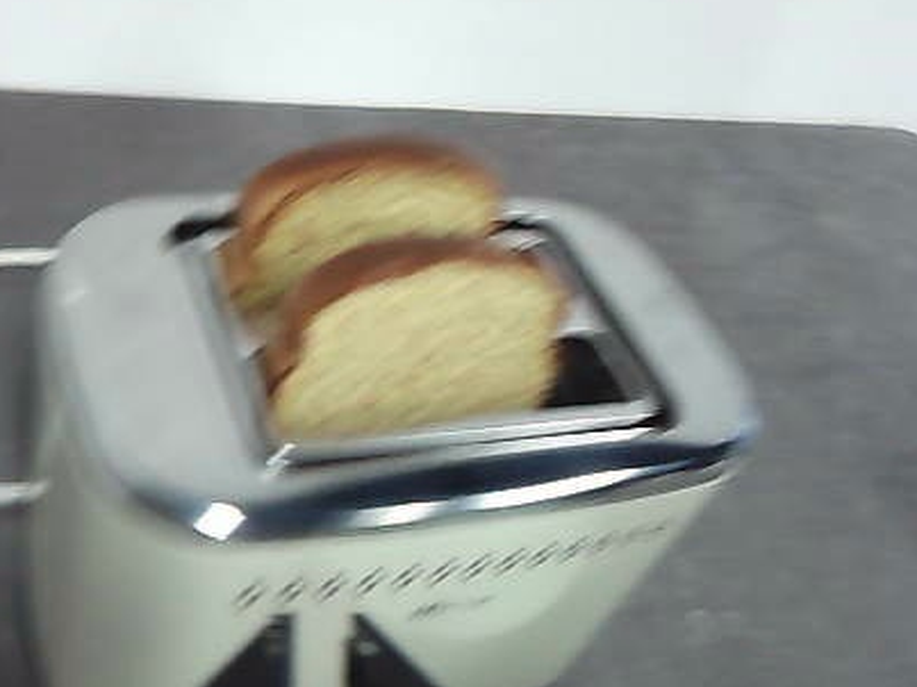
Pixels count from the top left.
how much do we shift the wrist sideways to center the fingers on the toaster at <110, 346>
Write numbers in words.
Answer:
left seven centimetres
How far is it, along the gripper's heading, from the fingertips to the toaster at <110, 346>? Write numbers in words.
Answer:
twenty-one centimetres
